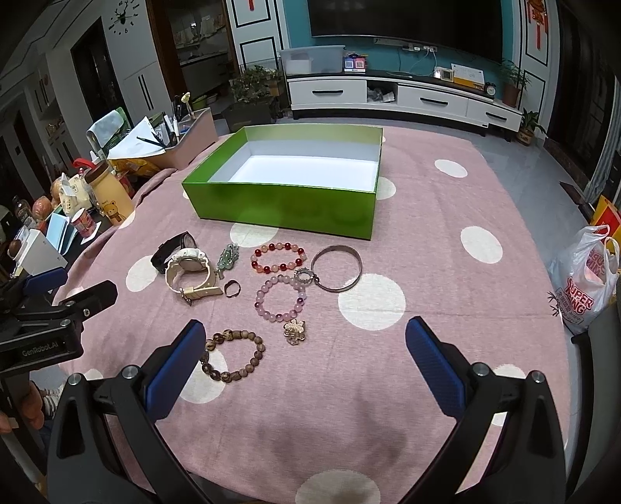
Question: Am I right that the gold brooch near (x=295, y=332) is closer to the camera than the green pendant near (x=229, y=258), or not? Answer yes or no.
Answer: yes

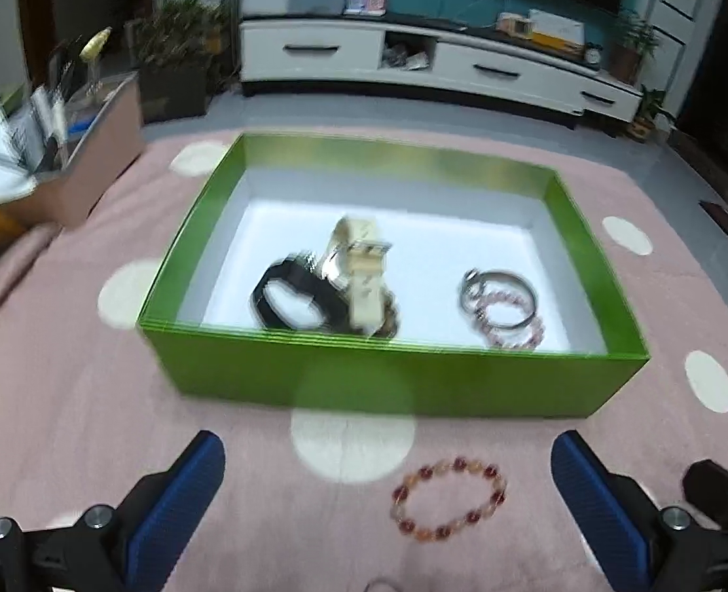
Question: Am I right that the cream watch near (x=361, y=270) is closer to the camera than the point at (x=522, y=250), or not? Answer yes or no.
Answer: yes

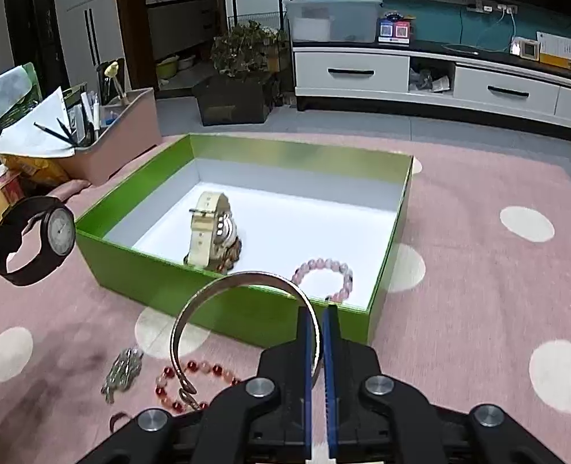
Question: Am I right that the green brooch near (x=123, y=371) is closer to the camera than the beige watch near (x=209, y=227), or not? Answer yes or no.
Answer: yes

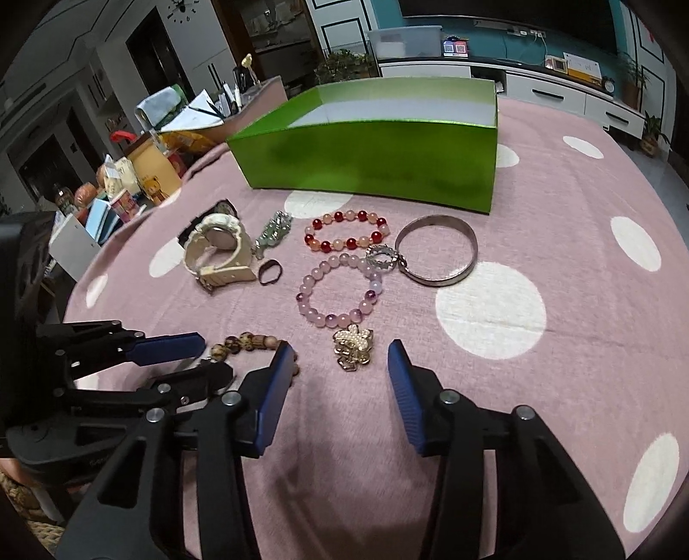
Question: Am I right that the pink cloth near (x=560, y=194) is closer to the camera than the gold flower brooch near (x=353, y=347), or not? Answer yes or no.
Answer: no

